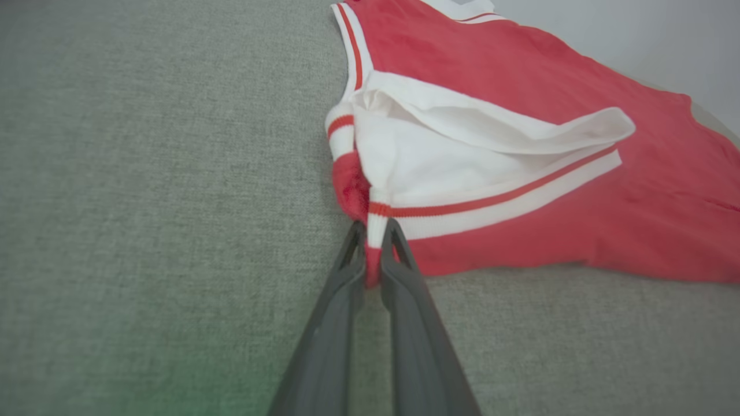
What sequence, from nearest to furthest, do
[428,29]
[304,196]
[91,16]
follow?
[304,196] < [91,16] < [428,29]

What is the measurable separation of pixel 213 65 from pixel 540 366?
0.655 ft

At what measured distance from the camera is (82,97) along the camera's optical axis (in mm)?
107

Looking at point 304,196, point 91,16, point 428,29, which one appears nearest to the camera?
point 304,196

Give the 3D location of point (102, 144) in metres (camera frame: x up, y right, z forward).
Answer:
(0.028, -0.101, 0.100)

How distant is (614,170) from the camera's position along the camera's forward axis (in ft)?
0.550

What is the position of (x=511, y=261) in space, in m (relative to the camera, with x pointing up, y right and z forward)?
(-0.018, 0.062, 0.123)

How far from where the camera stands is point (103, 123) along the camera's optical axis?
0.341ft

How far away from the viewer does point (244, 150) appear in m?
0.115

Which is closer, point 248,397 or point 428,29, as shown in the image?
point 248,397

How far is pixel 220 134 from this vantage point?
11.5 centimetres

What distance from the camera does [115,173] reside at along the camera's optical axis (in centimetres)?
9.6

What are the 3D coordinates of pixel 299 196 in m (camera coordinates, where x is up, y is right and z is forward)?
(0.010, -0.029, 0.111)

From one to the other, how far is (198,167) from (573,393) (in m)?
0.171

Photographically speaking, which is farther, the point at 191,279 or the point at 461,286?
the point at 461,286

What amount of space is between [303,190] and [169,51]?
0.104m

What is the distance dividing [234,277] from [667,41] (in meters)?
0.856

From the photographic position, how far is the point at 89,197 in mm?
90

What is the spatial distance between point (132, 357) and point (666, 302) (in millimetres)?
242

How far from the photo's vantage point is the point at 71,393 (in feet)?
0.222

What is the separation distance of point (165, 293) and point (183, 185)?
0.040 m

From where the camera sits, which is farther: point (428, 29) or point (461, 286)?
point (428, 29)

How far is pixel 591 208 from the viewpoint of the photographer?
0.488ft
